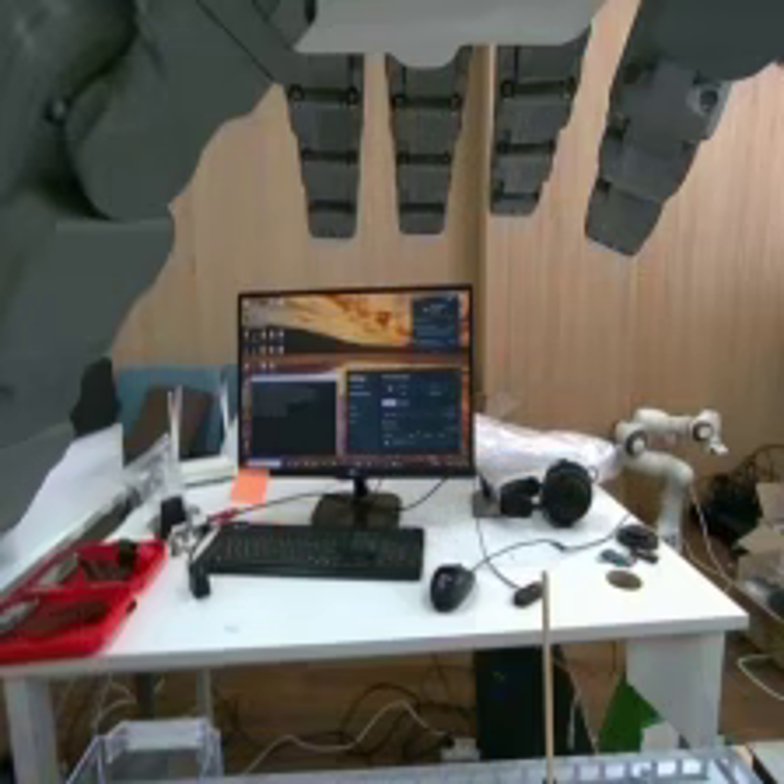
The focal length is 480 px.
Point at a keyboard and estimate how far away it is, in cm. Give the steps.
Location: (313, 551)
Endpoints: (208, 547), (422, 554)
Size in the image = sqrt((422 - 208)^2 + (554 - 547)^2) = 214 px
Physical size ≈ 41.9 cm
Distance from the camera = focal length * physical size / size in the image = 480 * 41.9 / 214 = 94.0 cm
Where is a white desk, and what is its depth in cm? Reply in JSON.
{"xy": [575, 603], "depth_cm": 77.9}
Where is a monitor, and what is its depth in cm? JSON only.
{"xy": [355, 383], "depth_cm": 105.2}
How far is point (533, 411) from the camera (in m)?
2.518
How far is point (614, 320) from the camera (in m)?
2.509
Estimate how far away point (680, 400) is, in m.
2.699
